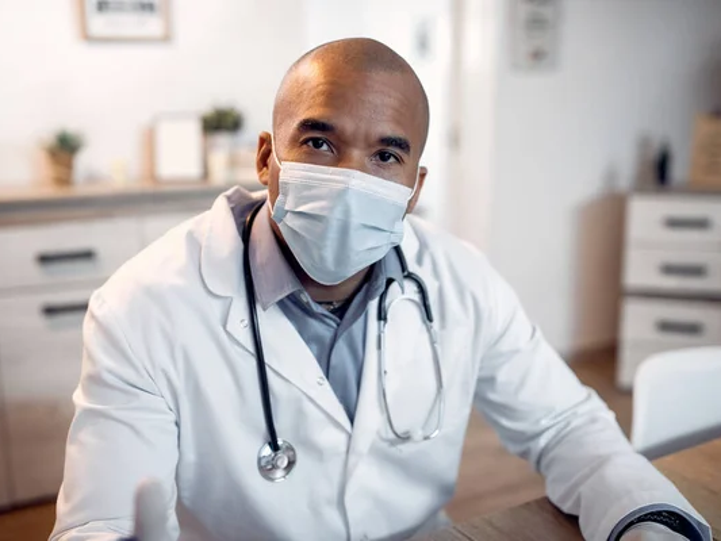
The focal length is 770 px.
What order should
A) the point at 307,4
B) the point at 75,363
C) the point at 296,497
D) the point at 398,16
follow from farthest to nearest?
the point at 398,16 → the point at 307,4 → the point at 75,363 → the point at 296,497

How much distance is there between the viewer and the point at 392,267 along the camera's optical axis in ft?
3.95

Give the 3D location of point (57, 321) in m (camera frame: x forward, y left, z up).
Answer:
(2.23, 0.89, -0.15)

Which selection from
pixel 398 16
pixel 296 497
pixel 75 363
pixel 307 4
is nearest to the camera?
pixel 296 497

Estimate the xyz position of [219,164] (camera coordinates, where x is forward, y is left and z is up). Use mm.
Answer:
(2601, 479, 361)

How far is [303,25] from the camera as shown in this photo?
2881 mm

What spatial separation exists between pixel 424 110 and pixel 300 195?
0.23 metres

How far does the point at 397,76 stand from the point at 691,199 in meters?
2.25

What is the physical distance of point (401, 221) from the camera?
1.11 m

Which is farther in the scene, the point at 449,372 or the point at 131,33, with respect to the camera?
the point at 131,33

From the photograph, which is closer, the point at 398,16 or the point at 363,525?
the point at 363,525

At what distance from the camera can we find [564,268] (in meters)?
3.40

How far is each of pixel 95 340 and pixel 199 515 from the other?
12.5 inches

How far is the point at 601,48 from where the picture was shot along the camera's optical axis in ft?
10.6

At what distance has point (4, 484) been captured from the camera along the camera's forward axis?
2235mm

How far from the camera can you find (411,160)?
1.10 meters

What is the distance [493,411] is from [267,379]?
0.41m

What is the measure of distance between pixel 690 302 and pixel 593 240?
548mm

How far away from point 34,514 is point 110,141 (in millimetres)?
1242

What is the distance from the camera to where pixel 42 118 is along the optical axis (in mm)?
2530

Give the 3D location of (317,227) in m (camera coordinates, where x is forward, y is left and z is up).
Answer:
(1.05, 0.06, 0.06)

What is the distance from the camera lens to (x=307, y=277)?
1.15 metres

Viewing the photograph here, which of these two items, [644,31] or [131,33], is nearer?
[131,33]
